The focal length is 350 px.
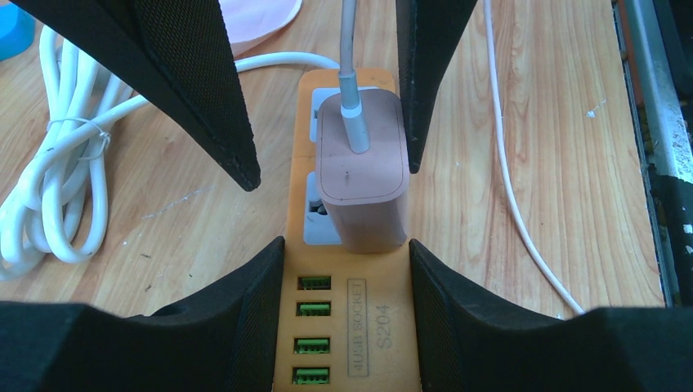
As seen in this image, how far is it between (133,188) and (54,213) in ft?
0.144

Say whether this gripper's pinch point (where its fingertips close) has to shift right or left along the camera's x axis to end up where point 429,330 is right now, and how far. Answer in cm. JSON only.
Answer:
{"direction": "right", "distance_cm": 2.1}

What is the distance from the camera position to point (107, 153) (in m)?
0.227

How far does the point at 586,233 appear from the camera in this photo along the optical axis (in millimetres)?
158

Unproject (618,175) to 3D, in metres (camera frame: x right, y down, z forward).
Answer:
(0.128, -0.011, 0.168)

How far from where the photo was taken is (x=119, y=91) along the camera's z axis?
0.233 m

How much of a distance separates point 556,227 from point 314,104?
12.6 cm

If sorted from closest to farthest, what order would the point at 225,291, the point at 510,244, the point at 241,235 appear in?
the point at 225,291
the point at 510,244
the point at 241,235

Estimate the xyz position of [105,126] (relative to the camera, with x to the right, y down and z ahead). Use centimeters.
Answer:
(-15.0, -4.5, 21.2)

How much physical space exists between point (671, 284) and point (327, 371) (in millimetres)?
145

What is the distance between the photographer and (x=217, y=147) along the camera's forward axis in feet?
0.338

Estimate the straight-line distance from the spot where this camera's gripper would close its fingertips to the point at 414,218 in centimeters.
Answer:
4.0

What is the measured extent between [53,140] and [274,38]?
151 mm

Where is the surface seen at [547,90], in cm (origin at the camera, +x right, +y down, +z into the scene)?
(11.0, -6.2, 19.7)

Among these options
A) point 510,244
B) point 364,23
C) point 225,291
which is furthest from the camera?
point 364,23

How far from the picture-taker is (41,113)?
0.256 metres

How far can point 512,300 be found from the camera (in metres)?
0.149

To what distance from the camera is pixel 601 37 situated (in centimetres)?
20.9

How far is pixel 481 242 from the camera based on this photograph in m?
0.163

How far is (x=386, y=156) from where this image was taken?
3.94 inches

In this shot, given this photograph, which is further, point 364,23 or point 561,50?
point 364,23

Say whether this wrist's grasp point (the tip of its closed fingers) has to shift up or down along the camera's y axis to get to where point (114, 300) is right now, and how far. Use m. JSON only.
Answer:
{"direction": "down", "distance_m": 0.033}

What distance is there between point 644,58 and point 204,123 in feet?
0.786

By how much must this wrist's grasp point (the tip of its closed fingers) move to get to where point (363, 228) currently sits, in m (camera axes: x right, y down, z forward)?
(0.004, -0.010, -0.039)

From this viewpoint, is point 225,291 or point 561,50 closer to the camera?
point 225,291

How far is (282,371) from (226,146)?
0.245ft

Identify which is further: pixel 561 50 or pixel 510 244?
pixel 561 50
